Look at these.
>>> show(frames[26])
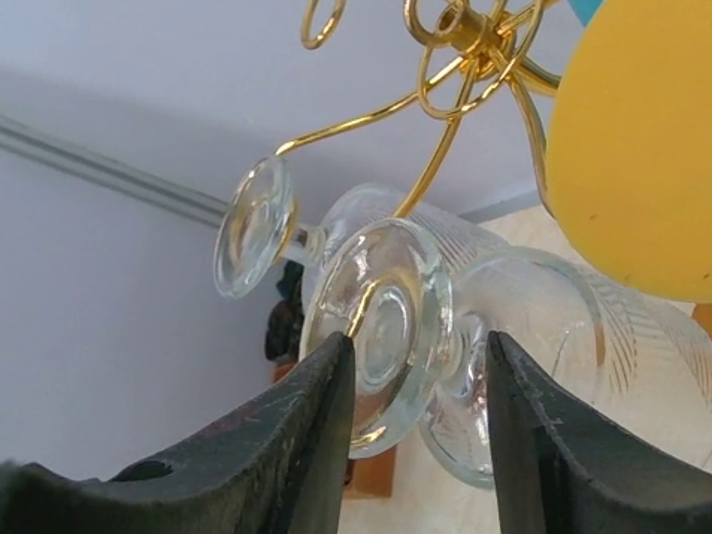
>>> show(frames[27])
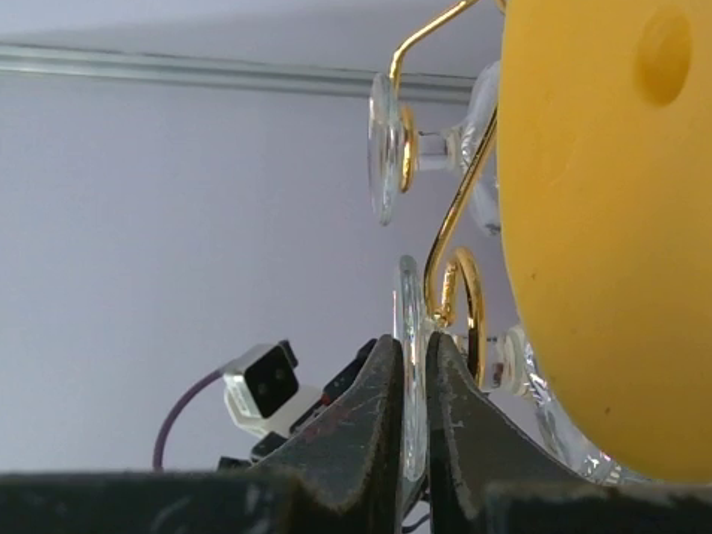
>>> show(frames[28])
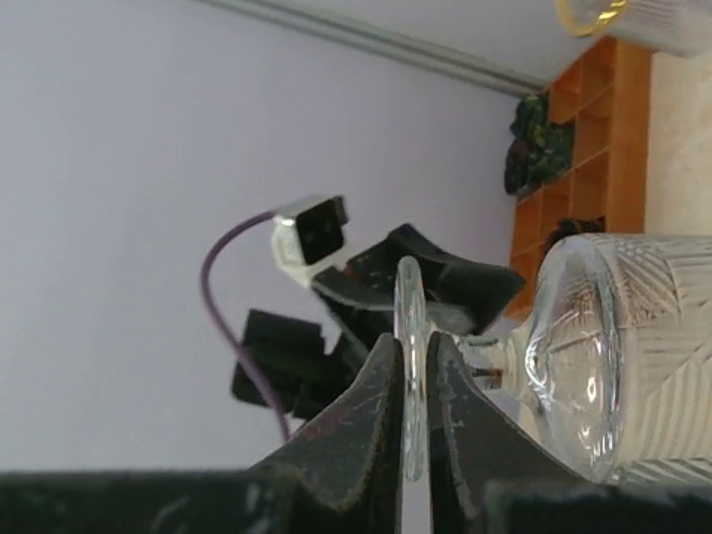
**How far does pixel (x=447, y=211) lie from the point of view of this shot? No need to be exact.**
Looks like 96 cm.

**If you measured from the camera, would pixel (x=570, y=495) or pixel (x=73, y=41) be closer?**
Going with pixel (x=570, y=495).

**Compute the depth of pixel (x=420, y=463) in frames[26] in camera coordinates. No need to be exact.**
Depth: 67 cm.

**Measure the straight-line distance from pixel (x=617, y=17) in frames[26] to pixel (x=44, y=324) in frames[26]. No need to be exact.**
Best guess: 85 cm.

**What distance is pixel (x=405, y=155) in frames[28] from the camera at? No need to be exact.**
95 cm or so.

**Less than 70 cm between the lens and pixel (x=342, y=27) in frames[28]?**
No

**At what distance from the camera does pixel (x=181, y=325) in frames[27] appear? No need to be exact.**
About 89 cm from the camera.

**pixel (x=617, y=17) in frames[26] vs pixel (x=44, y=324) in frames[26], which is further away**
The more distant is pixel (x=44, y=324) in frames[26].

